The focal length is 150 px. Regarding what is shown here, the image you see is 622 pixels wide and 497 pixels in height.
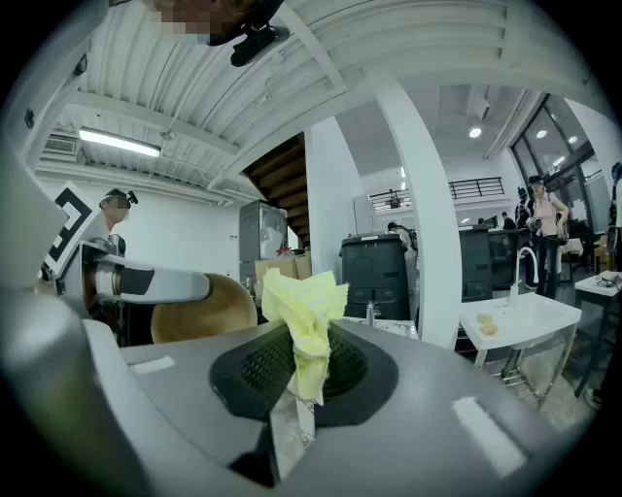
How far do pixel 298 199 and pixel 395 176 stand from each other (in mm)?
4811

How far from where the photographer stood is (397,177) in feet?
16.72

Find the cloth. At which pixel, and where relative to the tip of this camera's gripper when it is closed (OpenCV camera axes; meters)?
[302,320], offset (0.002, -0.003, -0.017)

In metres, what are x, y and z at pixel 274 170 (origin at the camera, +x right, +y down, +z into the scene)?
(-0.616, -1.291, 2.341)

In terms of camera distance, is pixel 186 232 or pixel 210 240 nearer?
pixel 186 232

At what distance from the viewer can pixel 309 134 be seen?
4.723 feet

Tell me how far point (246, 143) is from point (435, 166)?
2.24 metres

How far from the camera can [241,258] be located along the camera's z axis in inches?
79.88

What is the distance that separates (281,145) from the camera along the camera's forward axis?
1.96 metres

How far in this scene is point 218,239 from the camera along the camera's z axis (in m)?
3.19

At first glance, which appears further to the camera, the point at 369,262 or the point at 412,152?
the point at 369,262

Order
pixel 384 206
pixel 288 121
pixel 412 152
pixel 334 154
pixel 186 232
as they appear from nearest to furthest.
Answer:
pixel 412 152 → pixel 288 121 → pixel 334 154 → pixel 186 232 → pixel 384 206

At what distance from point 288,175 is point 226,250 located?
93.86 inches

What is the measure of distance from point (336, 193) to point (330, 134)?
3.726ft

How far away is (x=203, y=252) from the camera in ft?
9.39

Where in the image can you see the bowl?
(199, 308)

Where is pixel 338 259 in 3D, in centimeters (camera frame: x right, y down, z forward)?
(32.0, 16.9, 161.7)

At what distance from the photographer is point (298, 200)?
2.66 meters

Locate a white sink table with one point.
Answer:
[515,324]

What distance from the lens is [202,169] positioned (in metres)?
2.20
